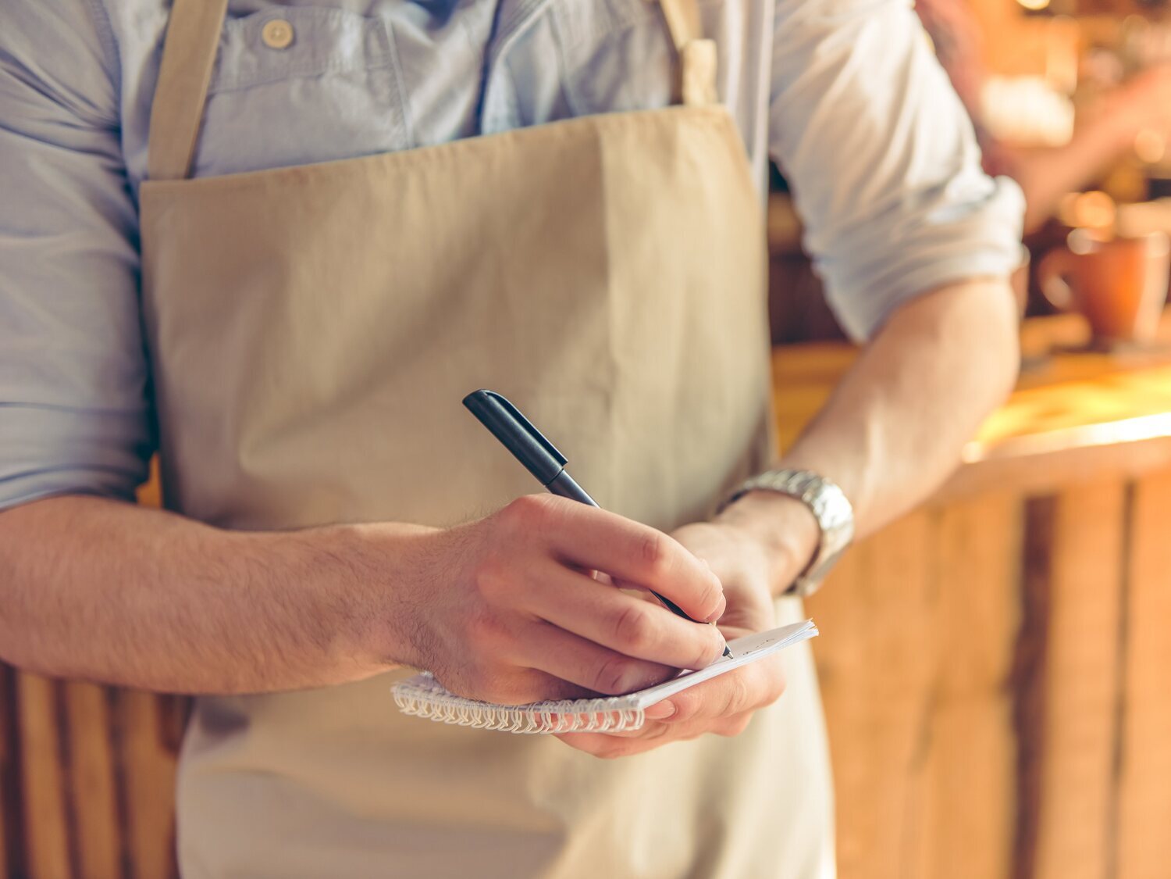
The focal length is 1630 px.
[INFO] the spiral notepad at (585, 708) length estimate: 0.153 metres
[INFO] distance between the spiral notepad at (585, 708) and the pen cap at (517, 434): 0.105 metres
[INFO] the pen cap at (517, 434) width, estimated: 0.013 metres
